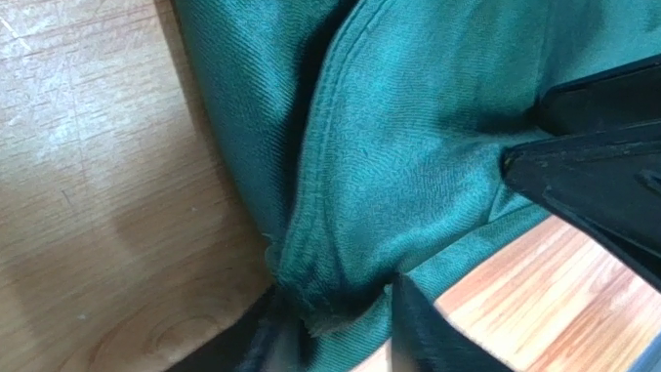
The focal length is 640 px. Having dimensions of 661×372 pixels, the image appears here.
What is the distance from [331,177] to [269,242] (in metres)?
0.020

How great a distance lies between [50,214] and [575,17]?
16.7cm

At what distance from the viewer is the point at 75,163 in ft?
0.372

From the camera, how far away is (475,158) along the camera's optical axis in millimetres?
176

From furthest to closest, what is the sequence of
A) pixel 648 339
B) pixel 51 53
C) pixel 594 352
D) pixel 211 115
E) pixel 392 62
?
pixel 648 339
pixel 594 352
pixel 392 62
pixel 211 115
pixel 51 53

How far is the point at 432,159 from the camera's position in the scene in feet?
0.547

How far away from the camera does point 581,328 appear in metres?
0.277

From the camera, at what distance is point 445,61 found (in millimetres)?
167

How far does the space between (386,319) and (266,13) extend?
80mm

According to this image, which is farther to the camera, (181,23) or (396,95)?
(396,95)

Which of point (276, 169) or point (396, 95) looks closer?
point (276, 169)

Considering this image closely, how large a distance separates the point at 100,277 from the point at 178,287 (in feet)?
0.057

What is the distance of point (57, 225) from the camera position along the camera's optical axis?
11.3cm

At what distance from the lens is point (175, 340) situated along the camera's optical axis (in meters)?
0.135

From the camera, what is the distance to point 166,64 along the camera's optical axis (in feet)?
0.398

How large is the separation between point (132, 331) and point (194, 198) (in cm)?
2.9

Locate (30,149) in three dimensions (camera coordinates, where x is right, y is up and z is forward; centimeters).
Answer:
(-5.1, 0.6, 10.8)

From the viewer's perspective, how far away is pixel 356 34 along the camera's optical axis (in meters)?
0.143

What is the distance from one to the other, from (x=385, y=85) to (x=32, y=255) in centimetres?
8.5

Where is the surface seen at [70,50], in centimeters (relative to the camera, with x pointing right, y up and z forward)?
(-4.4, 2.3, 10.9)

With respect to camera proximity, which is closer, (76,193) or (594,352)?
(76,193)

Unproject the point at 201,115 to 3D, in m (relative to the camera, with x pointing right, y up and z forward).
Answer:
(-0.026, 0.014, 0.129)

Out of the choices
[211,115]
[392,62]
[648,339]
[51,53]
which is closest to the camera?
[51,53]
